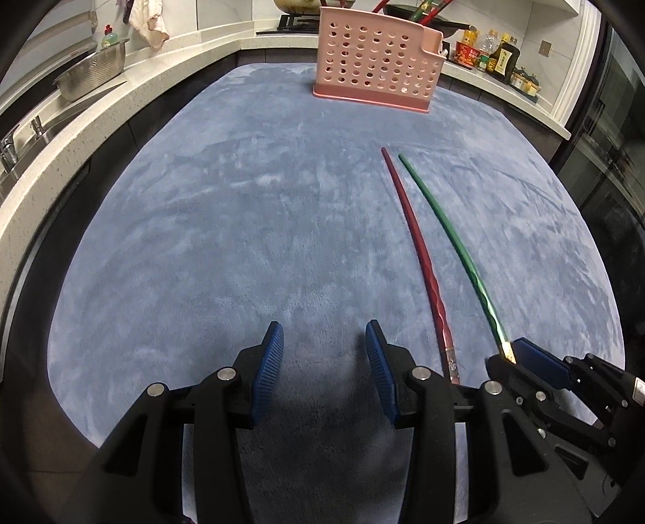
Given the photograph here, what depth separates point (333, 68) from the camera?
26.5 cm

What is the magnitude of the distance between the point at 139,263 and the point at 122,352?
0.067 metres

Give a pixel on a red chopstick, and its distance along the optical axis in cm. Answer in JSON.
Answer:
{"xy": [415, 241], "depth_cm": 17.3}

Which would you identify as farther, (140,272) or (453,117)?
(453,117)

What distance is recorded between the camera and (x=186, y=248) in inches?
6.18

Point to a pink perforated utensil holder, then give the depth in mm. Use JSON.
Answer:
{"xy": [374, 60], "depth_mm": 248}

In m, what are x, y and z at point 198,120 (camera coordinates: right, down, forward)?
(-0.163, -0.185, 0.257)

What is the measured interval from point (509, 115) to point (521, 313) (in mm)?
899

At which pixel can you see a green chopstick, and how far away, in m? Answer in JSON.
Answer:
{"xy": [448, 229], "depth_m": 0.183}

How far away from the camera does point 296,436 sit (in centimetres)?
10.5

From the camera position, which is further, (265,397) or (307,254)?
(307,254)

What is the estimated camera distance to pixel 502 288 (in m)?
0.159

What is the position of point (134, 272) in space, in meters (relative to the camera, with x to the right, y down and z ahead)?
(-0.138, 0.008, 0.143)

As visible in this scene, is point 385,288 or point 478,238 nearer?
point 385,288

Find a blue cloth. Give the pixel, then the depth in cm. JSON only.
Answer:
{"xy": [241, 222], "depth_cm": 17.2}

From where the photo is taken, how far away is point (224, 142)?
8.96 inches

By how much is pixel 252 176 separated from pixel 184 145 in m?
0.116

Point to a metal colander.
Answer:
[91, 76]

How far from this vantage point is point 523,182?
0.252 m

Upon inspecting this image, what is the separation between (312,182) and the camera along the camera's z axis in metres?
0.198

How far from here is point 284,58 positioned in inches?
21.74

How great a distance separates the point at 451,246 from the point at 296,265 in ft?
0.393
